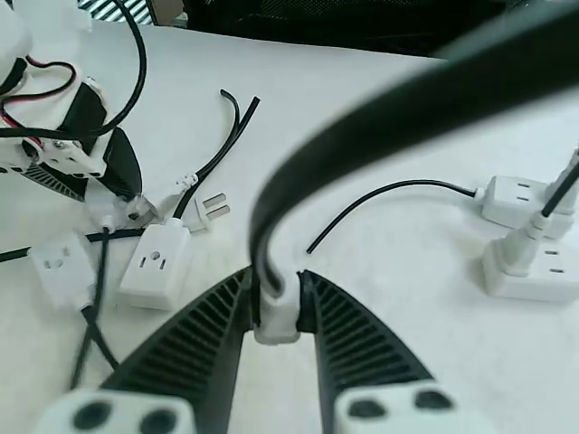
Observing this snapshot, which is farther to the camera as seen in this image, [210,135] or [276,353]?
[210,135]

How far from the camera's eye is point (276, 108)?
34.7 cm

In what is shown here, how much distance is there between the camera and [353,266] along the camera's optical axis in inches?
9.93

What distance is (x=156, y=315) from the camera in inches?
9.46

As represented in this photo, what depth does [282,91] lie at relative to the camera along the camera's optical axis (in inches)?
14.19

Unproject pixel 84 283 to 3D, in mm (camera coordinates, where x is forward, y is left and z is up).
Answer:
(245, 119, -43)

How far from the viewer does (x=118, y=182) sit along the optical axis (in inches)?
9.66

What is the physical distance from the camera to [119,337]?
0.771 ft

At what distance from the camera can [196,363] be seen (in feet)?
0.29

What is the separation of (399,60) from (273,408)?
31.3 centimetres

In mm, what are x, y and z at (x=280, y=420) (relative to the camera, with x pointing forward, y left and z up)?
(204, 2, -104)

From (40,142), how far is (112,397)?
6.43 inches

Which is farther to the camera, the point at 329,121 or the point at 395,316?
the point at 329,121

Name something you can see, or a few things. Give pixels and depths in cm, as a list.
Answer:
- white two-prong plug (276,312): 12.2 cm

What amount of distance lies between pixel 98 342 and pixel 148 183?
121 millimetres

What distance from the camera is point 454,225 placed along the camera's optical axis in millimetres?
265

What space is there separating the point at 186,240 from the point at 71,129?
9.1cm

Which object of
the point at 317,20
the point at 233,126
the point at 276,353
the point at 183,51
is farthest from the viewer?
the point at 317,20
